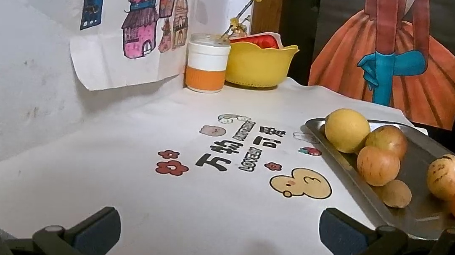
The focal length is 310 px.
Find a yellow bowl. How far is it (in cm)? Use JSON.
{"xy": [253, 66], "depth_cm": 64.4}
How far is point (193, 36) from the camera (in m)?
0.60
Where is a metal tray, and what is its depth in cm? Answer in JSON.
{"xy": [426, 217], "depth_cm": 24.3}
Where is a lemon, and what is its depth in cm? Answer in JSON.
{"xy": [346, 128], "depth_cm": 36.0}
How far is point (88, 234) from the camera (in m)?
0.10
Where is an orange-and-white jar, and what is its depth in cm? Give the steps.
Position in the image: (206, 51)
Opposite edges: (187, 61), (226, 65)
Size in the image = sqrt((226 - 187)**2 + (65 - 61)**2) = 39 px
True size ~ 7.6 cm
Depth = focal length * true size / size in the image = 310 * 7.6 / 39 = 60.4 cm
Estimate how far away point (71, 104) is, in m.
0.33
